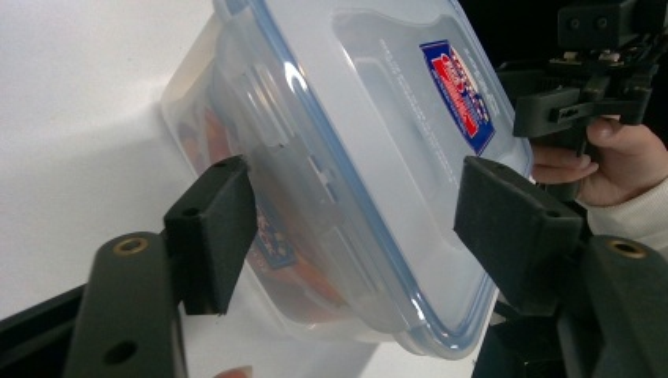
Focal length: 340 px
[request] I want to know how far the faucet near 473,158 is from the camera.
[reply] I can't answer that: there isn't a faucet in the photo.
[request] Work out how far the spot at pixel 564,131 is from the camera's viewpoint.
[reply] 24.6 centimeters
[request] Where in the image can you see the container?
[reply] 355,148
